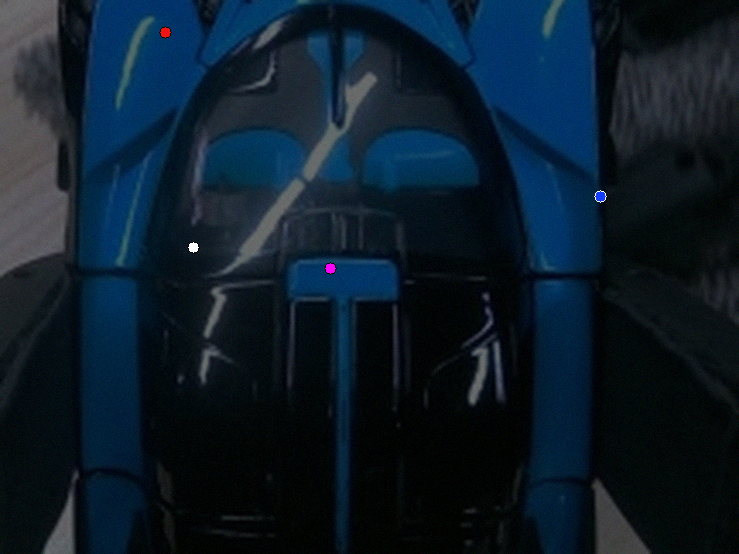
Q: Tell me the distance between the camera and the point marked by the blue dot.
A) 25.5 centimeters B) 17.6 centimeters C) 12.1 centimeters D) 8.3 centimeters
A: D
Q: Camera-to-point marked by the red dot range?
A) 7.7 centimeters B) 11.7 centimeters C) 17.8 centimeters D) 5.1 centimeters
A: A
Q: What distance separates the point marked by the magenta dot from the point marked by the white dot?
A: 1.5 centimeters
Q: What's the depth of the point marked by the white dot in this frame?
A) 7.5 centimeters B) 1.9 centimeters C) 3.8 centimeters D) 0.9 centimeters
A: A
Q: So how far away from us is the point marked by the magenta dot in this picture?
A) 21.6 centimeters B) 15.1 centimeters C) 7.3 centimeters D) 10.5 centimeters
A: C
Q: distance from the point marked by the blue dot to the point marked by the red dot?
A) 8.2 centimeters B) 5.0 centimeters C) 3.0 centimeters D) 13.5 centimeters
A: B
